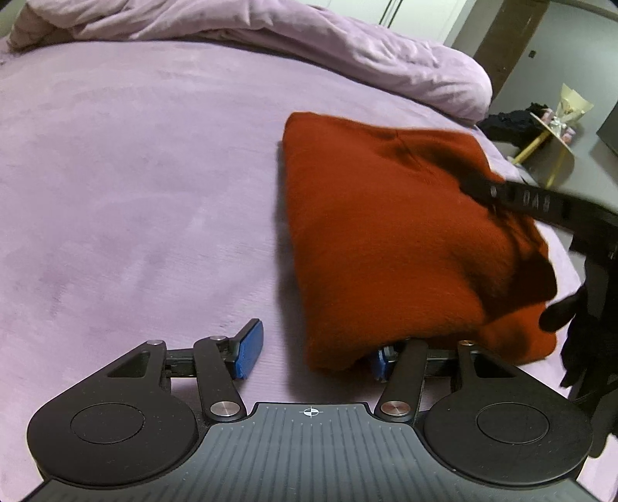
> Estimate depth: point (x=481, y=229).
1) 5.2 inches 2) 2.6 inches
1
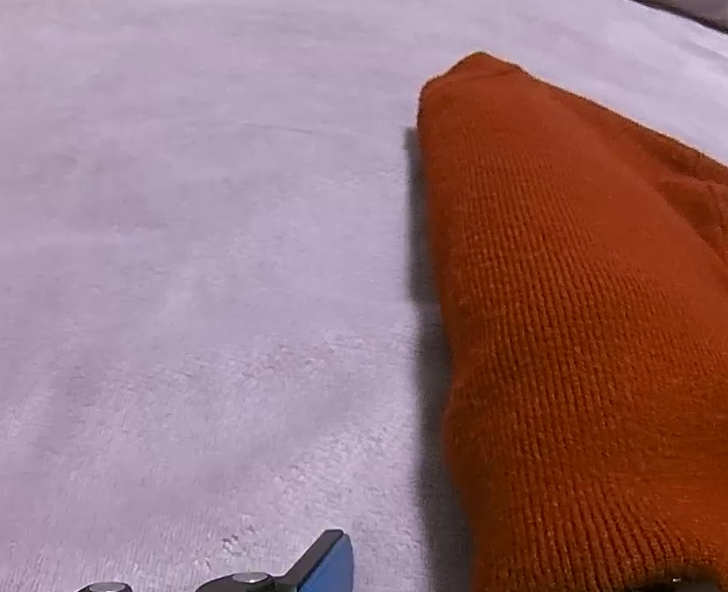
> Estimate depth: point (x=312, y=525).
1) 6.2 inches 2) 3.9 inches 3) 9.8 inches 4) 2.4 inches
1
